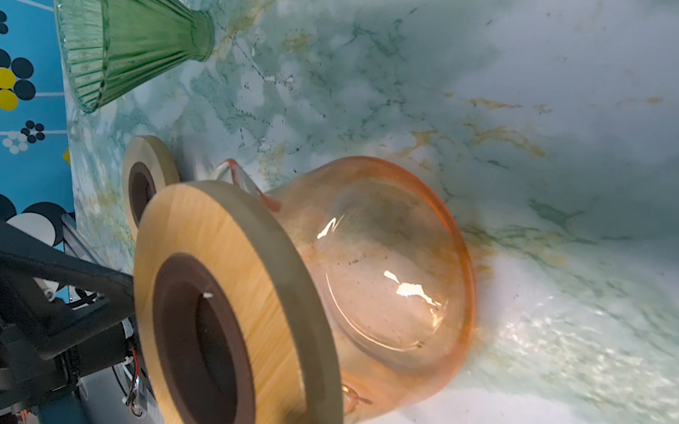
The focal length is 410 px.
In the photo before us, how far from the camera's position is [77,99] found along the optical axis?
0.803 ft

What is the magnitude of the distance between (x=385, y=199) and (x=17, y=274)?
0.165m

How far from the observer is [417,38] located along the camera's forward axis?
0.556ft

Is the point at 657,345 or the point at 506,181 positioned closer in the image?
the point at 657,345

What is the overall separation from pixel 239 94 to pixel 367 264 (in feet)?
0.440

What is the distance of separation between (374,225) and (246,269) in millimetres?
106

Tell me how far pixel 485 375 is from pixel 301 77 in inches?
6.20

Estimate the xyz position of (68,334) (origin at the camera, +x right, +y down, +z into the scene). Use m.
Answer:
(-0.125, 0.053, 0.173)

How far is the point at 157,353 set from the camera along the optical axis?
14.2 cm

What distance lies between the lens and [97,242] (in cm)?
52.5

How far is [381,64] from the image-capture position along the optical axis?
0.182 meters

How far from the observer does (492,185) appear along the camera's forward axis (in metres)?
0.156

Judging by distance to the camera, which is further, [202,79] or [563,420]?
[202,79]

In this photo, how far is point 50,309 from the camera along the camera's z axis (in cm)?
17.7

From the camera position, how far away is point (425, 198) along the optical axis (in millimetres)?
174

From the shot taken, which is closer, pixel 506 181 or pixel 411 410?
pixel 506 181

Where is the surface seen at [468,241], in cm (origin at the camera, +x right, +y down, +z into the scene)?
(4.9, 1.1, 16.5)

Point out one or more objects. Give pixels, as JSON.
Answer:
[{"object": "orange glass carafe", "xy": [391, 280]}, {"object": "wooden ring", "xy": [234, 336]}, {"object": "green ribbed glass dripper", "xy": [122, 16]}]
